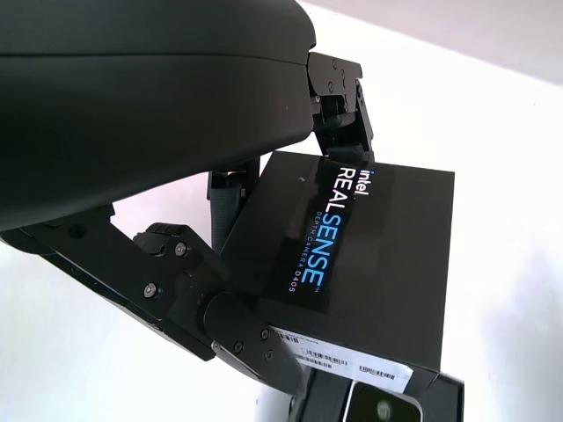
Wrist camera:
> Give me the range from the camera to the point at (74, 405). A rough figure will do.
21 centimetres
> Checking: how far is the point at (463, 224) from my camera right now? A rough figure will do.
33 centimetres
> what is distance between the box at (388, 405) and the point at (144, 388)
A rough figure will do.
16 centimetres
